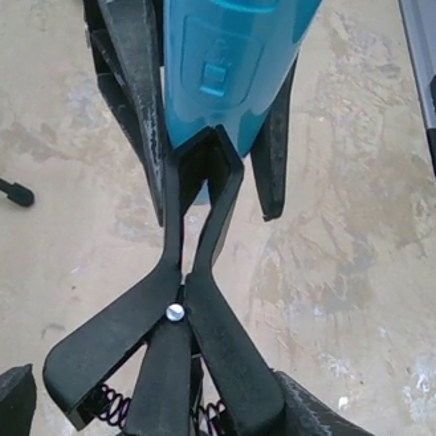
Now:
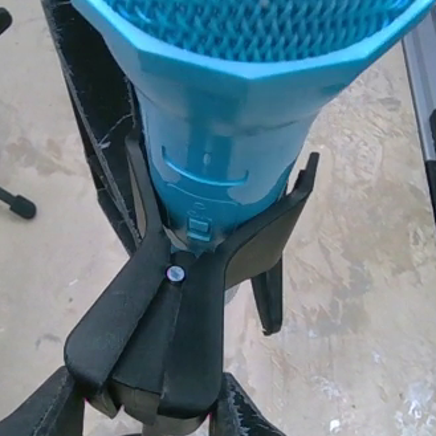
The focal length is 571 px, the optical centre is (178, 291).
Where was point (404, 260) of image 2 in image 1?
[408, 232]
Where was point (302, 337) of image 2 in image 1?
[308, 315]
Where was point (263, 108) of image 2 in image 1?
moved
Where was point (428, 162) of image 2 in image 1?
[430, 130]
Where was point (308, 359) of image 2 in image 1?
[314, 337]
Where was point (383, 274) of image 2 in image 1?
[387, 248]
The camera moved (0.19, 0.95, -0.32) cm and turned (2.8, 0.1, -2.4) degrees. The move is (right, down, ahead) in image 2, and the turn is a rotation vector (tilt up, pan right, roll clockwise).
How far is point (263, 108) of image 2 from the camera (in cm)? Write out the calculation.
In image 1: it moved, so can't triangulate
Estimated depth ≈ 9.2 cm
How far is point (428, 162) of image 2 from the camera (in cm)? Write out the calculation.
In image 1: (430, 130)
Lens distortion: small
With the camera's turn undone = (430, 130) rotated by (-2.8, -0.1, 2.4) degrees = (432, 170)
Disparity in y = 170 - 162 = 8 px, too small to triangulate
Estimated depth ≈ 57.3 cm
